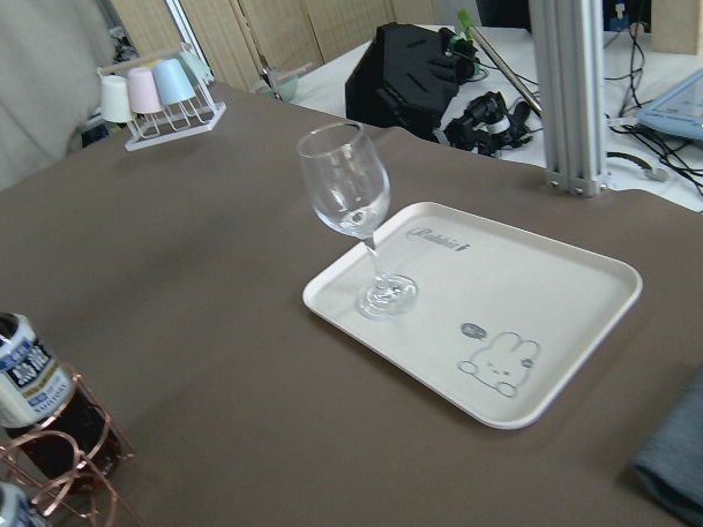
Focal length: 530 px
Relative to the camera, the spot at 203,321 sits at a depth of 66 cm.
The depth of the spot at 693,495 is 34 cm.
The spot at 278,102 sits 123 cm from the camera.
